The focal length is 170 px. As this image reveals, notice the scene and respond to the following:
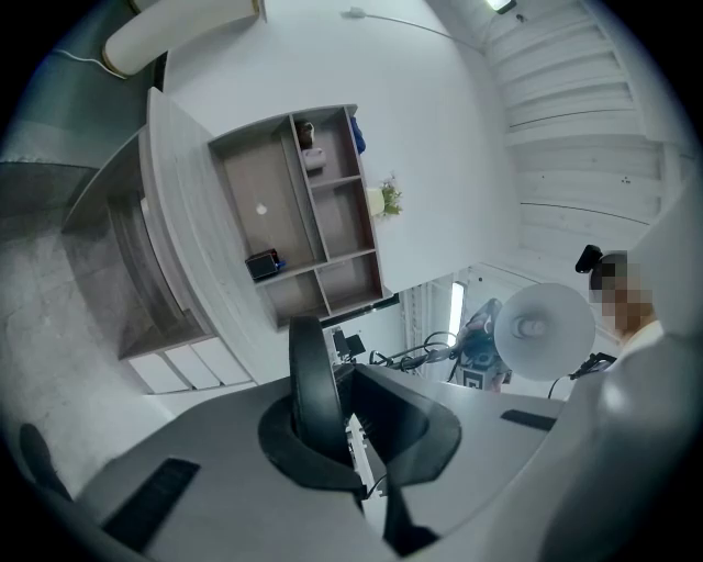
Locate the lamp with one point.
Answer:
[544,330]

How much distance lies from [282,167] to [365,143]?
409 mm

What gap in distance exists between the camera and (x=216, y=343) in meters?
0.38

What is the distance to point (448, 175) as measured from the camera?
2.628ft

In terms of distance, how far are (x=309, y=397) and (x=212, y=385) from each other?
725mm

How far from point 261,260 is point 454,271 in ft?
3.81

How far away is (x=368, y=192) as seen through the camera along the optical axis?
0.64 m

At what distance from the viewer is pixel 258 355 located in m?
0.54

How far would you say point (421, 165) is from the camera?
756mm

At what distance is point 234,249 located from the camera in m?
0.55

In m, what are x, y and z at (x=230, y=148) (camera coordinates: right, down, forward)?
(-0.540, -0.598, 0.522)

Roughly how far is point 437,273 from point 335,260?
712 millimetres

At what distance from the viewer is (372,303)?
0.82 metres

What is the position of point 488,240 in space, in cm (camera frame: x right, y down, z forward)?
(103.1, -31.0, 102.1)

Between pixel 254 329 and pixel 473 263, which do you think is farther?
pixel 473 263

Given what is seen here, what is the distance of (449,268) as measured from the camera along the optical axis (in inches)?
40.30

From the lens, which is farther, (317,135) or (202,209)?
(317,135)

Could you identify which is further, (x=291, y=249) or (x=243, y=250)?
(x=291, y=249)
